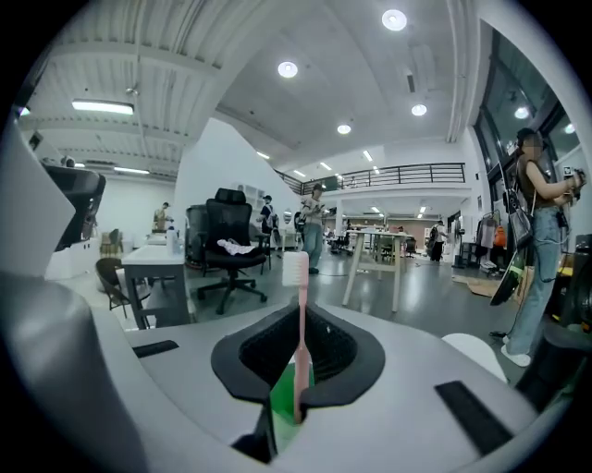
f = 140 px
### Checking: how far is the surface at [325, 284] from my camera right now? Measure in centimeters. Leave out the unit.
185.9

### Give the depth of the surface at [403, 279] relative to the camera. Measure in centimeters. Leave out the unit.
205.8

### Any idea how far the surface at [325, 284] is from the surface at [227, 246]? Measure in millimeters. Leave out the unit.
1345

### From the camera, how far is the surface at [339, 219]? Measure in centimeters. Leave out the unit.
589.8

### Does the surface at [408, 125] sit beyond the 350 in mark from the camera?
No

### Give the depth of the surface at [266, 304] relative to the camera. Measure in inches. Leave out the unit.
47.3

